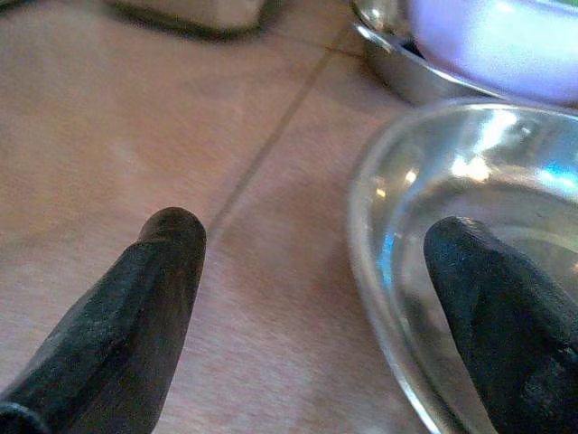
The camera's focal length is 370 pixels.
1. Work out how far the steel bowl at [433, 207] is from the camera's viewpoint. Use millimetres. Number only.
146
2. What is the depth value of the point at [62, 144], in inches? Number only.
6.2
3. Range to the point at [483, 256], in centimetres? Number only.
7.7
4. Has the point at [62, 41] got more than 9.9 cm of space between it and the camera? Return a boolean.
True
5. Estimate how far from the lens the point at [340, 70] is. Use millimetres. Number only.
223
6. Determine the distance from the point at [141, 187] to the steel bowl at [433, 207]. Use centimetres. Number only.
11.9
